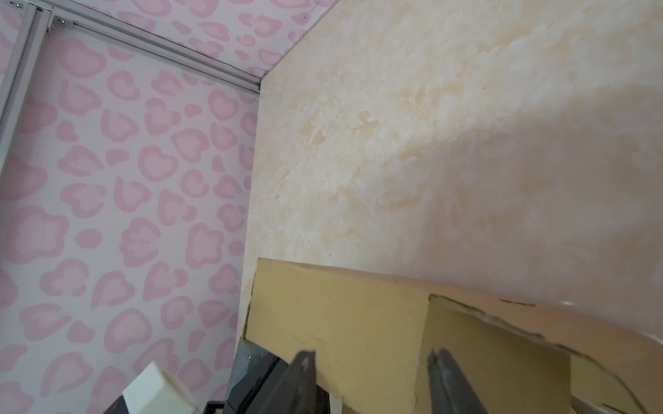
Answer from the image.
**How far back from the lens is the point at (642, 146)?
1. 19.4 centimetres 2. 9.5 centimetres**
1

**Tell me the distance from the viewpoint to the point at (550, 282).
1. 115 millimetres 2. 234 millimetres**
2

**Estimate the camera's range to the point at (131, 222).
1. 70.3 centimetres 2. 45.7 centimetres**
1

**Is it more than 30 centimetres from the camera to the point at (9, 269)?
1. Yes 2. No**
1

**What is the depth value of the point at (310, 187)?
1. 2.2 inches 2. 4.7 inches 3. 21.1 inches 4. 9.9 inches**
3

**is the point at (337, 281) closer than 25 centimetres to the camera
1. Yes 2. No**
1

